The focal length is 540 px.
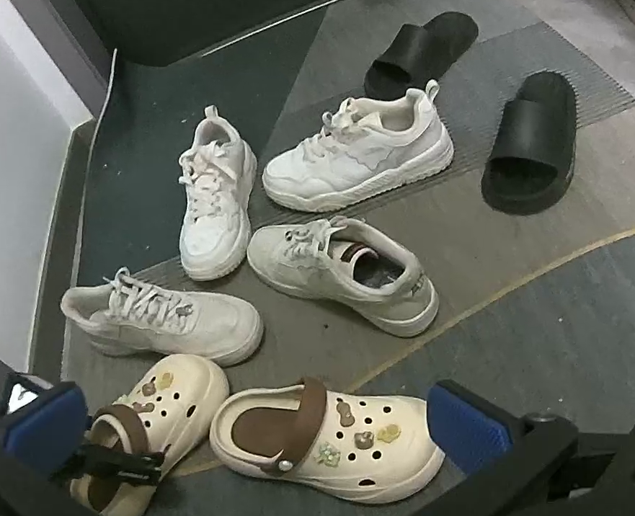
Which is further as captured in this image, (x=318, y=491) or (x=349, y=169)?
(x=349, y=169)

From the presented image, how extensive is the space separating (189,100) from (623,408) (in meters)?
0.998

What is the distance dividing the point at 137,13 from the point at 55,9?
0.246 m

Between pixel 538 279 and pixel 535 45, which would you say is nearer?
pixel 538 279

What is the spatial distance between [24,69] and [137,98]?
0.948ft

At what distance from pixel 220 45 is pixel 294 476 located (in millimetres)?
1058

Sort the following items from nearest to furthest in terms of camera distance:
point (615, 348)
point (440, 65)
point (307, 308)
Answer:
1. point (615, 348)
2. point (307, 308)
3. point (440, 65)

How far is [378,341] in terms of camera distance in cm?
63.5

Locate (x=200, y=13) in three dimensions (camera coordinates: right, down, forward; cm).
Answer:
(-26.6, -58.5, 116.8)

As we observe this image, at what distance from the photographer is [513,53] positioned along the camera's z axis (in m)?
0.881

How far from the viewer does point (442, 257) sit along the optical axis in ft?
2.220

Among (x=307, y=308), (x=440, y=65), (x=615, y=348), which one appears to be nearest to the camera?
(x=615, y=348)

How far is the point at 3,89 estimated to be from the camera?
867 millimetres

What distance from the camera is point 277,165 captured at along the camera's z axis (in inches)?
31.14

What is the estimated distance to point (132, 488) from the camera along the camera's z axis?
1.819ft

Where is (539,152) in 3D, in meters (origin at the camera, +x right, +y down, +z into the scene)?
(0.295, -0.138, 0.659)

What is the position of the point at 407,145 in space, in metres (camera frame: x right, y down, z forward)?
(0.124, -0.153, 0.718)

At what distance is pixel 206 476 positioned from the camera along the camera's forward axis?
1.921 feet

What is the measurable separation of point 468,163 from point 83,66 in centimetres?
79.9

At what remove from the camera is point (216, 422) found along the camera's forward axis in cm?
57.7

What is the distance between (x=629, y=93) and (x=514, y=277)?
41.4cm

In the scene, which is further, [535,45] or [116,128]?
[116,128]

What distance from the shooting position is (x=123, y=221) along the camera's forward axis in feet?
3.037
